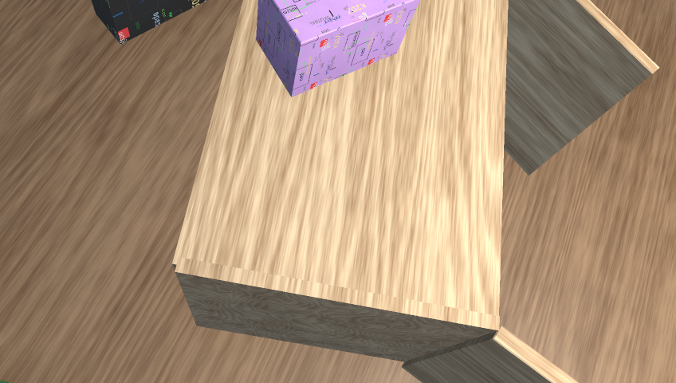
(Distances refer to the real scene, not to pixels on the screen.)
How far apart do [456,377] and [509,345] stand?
0.515 feet

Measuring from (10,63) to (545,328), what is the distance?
0.798 meters

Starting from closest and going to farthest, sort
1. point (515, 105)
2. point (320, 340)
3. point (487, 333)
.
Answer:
point (487, 333) → point (320, 340) → point (515, 105)

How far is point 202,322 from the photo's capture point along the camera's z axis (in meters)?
0.639

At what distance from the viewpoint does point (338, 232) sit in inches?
17.98

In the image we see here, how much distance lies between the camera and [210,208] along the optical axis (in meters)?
0.446

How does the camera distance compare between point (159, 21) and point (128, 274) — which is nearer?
point (128, 274)

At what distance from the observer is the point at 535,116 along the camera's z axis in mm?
746

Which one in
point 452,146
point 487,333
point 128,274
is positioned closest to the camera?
point 487,333

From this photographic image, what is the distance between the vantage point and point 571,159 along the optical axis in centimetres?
85.1

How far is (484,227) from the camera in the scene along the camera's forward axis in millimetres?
481

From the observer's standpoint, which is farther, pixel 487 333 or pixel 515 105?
pixel 515 105

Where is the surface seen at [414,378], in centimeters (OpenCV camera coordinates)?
(9.4, 23.0, 69.0)

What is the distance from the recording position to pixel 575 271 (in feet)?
2.567

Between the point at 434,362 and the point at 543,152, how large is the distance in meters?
0.347

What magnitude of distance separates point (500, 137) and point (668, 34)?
0.674 metres

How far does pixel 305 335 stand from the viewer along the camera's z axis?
24.24 inches

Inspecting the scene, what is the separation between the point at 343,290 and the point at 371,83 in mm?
194

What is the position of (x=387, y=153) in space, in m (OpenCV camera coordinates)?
(0.044, -0.033, 0.492)

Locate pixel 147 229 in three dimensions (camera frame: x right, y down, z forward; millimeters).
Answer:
(-239, 47, 703)

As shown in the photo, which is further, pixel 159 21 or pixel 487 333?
pixel 159 21

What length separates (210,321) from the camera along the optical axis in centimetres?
61.9

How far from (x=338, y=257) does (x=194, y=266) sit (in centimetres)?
11.2
